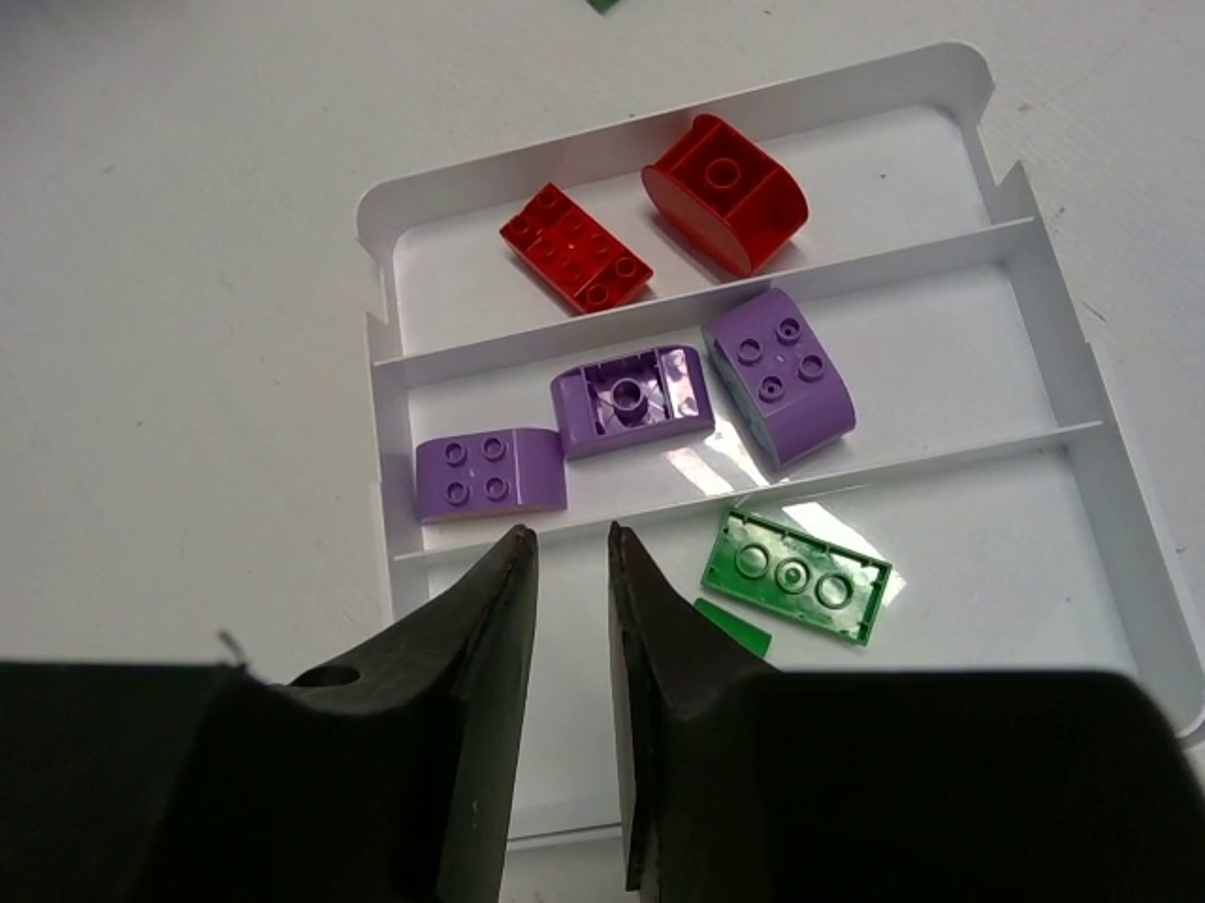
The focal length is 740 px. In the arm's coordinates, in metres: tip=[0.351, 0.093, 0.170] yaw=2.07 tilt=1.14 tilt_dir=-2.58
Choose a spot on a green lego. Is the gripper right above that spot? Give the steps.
Green lego: pixel (767, 565)
Where the gripper would land: (637, 596)
Error right in the picture ~ 0.051 m
Error up in the picture ~ 0.010 m
Picture right, in the arm's axes = (cos(yaw), sin(yaw)) = (cos(2.07), sin(2.07)) = (-0.479, 0.878)
Picture up, in the arm's axes = (-sin(yaw), cos(yaw)) = (-0.878, -0.479)
Move = error right * picture right + error up * picture up = 0.051 * (-0.479, 0.878) + 0.010 * (-0.878, -0.479) = (-0.033, 0.040) m
Goal = tip + move = (0.351, 0.093) + (-0.033, 0.040) = (0.318, 0.133) m
Length of the move = sqrt((-0.033)**2 + 0.040**2) = 0.052 m
Lined up (within 0.02 m)? 0.052 >= 0.02, so no
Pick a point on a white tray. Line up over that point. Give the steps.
White tray: pixel (985, 471)
Where the gripper would land: (637, 596)
Error right in the picture ~ 0.137 m
Error up in the picture ~ 0.046 m
Picture right, in the arm's axes = (cos(yaw), sin(yaw)) = (cos(2.07), sin(2.07)) = (-0.479, 0.878)
Picture up, in the arm's axes = (-sin(yaw), cos(yaw)) = (-0.878, -0.479)
Move = error right * picture right + error up * picture up = 0.137 * (-0.479, 0.878) + 0.046 * (-0.878, -0.479) = (-0.106, 0.098) m
Goal = tip + move = (0.351, 0.093) + (-0.106, 0.098) = (0.245, 0.191) m
Length of the move = sqrt((-0.106)**2 + 0.098**2) = 0.144 m
Lined up before moving (within 0.02 m)? 0.144 >= 0.02, so no
